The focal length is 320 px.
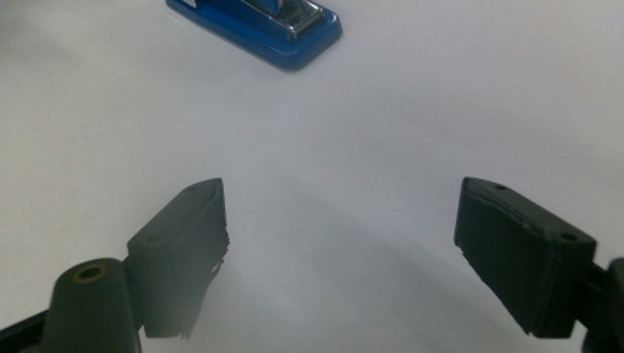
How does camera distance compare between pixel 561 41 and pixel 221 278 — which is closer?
pixel 221 278

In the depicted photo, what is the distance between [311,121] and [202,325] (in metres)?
0.105

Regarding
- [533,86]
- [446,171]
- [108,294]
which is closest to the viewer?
[108,294]

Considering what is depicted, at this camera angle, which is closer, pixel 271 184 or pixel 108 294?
pixel 108 294

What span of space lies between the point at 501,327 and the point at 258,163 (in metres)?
0.118

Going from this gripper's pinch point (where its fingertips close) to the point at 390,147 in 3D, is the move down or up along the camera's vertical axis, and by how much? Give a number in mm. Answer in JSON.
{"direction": "up", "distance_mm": 20}

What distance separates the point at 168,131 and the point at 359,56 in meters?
0.115

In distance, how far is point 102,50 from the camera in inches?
8.26

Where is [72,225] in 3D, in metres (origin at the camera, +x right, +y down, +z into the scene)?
(-0.111, 0.023, 0.148)

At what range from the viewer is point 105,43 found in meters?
0.213

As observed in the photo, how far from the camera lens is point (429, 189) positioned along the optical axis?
0.463ft

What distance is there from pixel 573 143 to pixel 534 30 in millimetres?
81

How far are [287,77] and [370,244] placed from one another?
0.106 metres

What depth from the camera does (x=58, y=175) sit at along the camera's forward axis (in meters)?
0.162

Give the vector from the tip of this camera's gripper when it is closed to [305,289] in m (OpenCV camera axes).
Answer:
(-0.011, 0.038, 0.013)

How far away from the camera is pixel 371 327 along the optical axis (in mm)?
117

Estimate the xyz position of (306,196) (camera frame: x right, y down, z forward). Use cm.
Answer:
(-0.2, 0.9, 14.4)

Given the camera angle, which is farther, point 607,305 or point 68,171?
point 68,171

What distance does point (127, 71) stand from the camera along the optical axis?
0.197 meters

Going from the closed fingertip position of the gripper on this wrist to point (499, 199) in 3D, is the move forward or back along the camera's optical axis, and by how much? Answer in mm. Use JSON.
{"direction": "back", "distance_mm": 33}

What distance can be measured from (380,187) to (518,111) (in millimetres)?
82

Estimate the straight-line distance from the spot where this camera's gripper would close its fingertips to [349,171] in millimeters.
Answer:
39

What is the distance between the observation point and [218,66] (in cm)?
19.2

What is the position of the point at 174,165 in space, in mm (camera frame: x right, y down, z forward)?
(-68, -5, 159)

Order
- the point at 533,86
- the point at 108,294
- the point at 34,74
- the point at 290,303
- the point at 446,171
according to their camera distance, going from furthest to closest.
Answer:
the point at 34,74 → the point at 533,86 → the point at 446,171 → the point at 290,303 → the point at 108,294

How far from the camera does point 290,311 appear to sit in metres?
0.122

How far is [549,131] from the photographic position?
15.1cm
